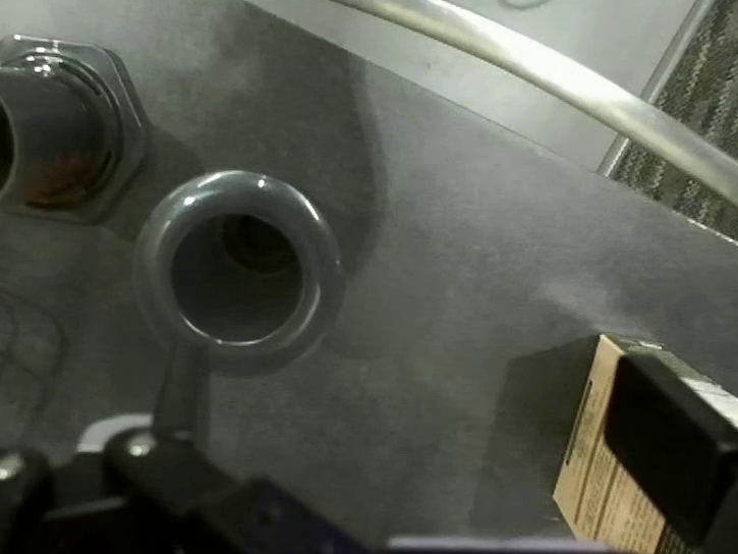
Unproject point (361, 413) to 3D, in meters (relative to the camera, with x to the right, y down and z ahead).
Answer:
(-0.005, 0.081, 0.439)

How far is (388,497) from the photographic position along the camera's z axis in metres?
0.451

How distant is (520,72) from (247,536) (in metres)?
0.451

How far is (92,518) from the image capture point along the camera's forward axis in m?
0.106

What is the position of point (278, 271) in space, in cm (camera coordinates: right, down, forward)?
(-5.0, -0.3, 40.7)

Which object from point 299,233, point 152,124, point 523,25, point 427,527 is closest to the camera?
point 299,233

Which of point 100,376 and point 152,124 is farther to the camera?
point 100,376

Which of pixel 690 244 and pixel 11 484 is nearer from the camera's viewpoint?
pixel 11 484

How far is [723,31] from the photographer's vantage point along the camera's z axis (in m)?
1.281

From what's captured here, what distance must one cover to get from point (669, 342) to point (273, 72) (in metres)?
0.263

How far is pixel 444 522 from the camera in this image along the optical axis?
455 mm

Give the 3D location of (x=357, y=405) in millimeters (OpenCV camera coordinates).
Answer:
(-7, 76, 438)

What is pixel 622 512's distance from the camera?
368 mm

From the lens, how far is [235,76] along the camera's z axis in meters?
0.393

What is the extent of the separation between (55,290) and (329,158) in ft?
0.576

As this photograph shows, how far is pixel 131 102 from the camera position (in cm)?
38.7

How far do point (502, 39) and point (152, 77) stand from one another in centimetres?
22.0

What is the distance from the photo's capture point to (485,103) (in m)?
1.173

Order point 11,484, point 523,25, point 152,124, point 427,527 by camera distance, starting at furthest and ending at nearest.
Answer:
point 523,25 > point 427,527 > point 152,124 > point 11,484

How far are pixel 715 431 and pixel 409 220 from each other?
11.38 inches

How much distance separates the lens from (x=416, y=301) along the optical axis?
0.425 meters

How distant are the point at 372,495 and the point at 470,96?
836mm

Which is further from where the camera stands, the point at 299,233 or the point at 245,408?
the point at 245,408
